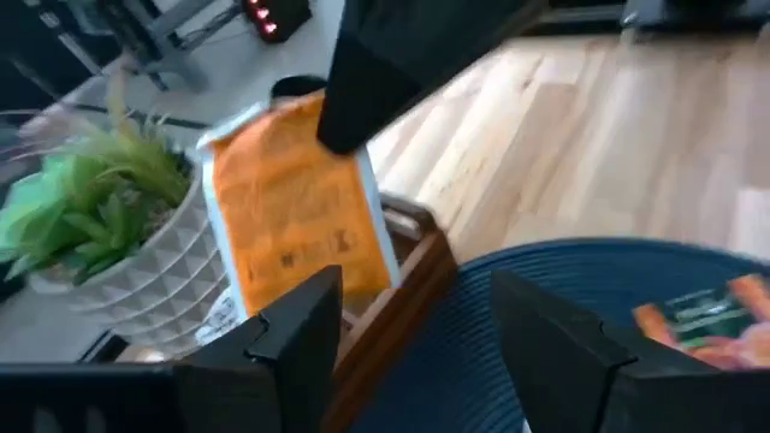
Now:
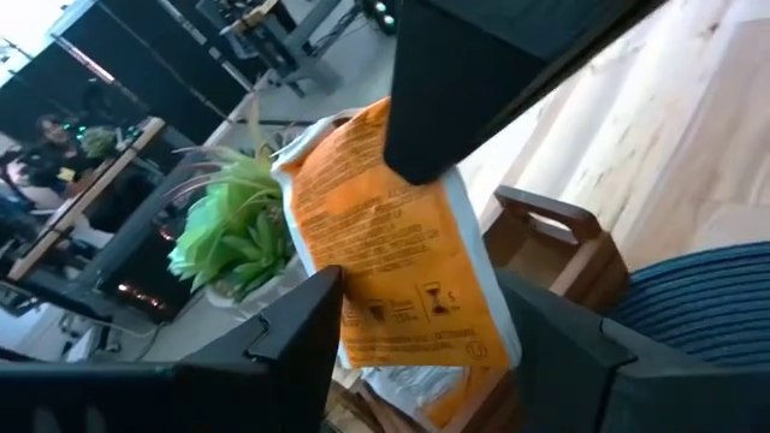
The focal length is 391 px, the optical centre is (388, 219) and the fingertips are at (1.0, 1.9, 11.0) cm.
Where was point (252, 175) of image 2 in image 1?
[106, 150]
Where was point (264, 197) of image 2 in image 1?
[115, 175]
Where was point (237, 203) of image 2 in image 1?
[84, 179]
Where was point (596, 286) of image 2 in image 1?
[432, 274]
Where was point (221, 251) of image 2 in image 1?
[61, 231]
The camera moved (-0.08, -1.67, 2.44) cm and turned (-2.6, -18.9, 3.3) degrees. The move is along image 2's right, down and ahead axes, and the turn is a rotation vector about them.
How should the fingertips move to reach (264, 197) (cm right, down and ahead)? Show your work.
Match in image 1: (115, 175)
Lens distortion: small
Corrected for the turn = (115, 175) rotated by (2.6, 18.9, -3.3) degrees = (273, 175)
Parallax in y = 175 - 197 = -22 px
Pixels from centre = 175 - 219 = -44 px
Depth = (focal length * move down - pixels from centre * move ahead) / parallax = (391 * (-1.67) - (-44) * 2.44) / (-22) = (-652.97 - (-107.36)) / (-22) = -545.61 / (-22) = 24.8 cm
Right of the camera = (x - centre x) * depth / focal length = (264 - 388) * 24.8 / 391 = -7.9 cm
Down from the camera = (y - centre y) * depth / focal length = (197 - 219) * 24.8 / 391 = -1.4 cm
Offset = (right, down, depth) - fingertips = (-7.9, -1.4, 24.8) - (1.0, 1.9, 11.0) = (-8.9, -3.3, 13.8) cm
Between the fingers? no
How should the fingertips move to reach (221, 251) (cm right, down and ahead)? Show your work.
Match in image 1: (61, 231)
Lens distortion: small
Corrected for the turn = (61, 231) rotated by (2.6, 18.9, -3.3) degrees = (239, 225)
Parallax in y = 225 - 251 = -26 px
Pixels from centre = 225 - 219 = 6 px
Depth = (focal length * move down - pixels from centre * move ahead) / parallax = (391 * (-1.67) - 6 * 2.44) / (-26) = (-652.97 - 14.64) / (-26) = -667.61 / (-26) = 25.7 cm
Right of the camera = (x - centre x) * depth / focal length = (221 - 388) * 25.7 / 391 = -11.0 cm
Down from the camera = (y - centre y) * depth / focal length = (251 - 219) * 25.7 / 391 = 2.1 cm
Offset = (right, down, depth) - fingertips = (-11.0, 2.1, 25.7) - (1.0, 1.9, 11.0) = (-12.0, 0.2, 14.7) cm
Between the fingers? no
